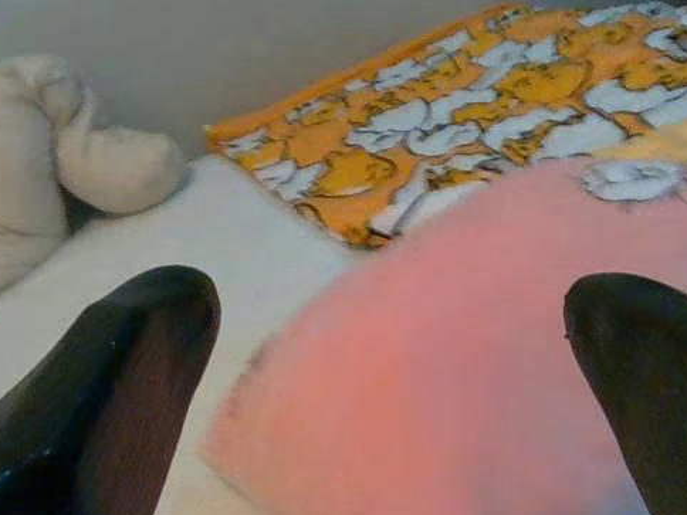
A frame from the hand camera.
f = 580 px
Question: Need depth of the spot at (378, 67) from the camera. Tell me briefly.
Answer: 1164 mm.

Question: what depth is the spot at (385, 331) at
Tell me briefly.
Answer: Around 303 mm.

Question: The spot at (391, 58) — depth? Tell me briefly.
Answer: Estimated at 1180 mm.

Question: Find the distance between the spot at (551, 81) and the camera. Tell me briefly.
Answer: Roughly 851 mm.

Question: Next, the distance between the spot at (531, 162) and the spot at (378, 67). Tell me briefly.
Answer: Around 582 mm.

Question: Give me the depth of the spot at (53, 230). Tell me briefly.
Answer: 917 mm from the camera.

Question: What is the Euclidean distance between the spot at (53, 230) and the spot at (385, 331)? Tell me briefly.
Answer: About 787 mm.

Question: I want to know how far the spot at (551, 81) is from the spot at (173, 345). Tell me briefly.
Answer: Estimated: 881 mm.

